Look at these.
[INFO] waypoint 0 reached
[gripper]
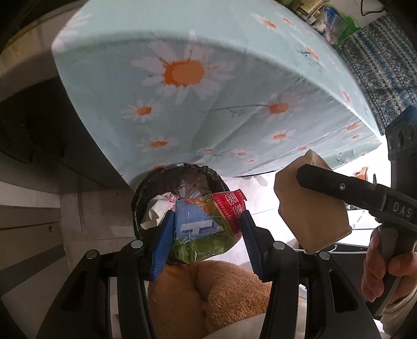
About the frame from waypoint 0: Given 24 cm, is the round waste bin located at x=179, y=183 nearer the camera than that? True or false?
False.
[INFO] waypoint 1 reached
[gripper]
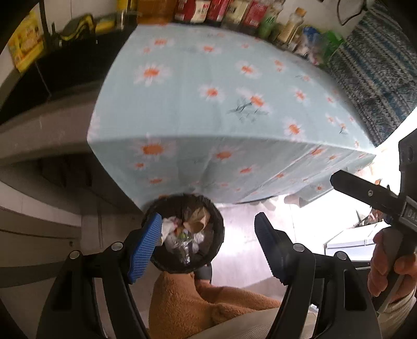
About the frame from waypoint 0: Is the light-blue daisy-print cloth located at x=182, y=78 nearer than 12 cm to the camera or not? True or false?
True.
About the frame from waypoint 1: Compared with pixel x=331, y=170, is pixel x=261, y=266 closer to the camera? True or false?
False.
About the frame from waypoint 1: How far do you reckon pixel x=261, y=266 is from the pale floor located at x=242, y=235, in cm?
They're about 29.1 cm apart.
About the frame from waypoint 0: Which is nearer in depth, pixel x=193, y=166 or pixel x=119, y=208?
Pixel x=193, y=166 is closer.
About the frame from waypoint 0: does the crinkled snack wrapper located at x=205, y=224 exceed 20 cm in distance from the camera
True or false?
False.
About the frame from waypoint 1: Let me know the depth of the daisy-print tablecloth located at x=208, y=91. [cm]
That's 21.2 cm.
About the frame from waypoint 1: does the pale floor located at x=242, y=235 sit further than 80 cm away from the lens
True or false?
True.
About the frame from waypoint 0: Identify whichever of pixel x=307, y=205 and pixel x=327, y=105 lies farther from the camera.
pixel x=327, y=105
